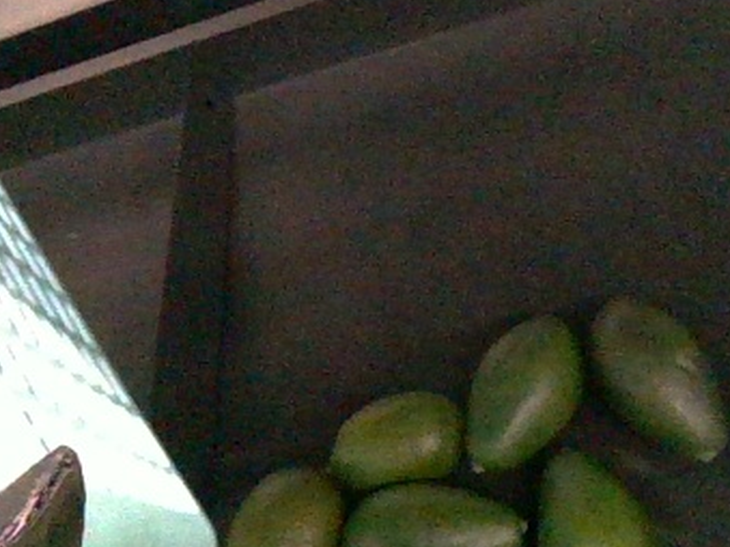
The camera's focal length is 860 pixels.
> Tell me how far into the scene the avocados seen at x=427, y=533 sits, measured from the camera.
44.7 cm.
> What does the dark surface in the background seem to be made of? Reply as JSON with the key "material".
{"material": "wood"}
> The avocados seen at x=427, y=533 to the surface at x=216, y=184, how far?
37.4 cm.
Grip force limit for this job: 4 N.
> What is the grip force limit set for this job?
The grip force limit is 4 N.
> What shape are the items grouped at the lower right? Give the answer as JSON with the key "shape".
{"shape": "oval"}
> what is distance of the surface at x=685, y=100 to the camera
61.5 cm.
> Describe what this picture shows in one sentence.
Several green, oval fruits lie on a dark surface, with a pale, brightly lit object at the left edge.
> In terms of distance to the camera, which is greater: the surface at x=259, y=317 or the surface at x=362, y=431?
The surface at x=259, y=317.
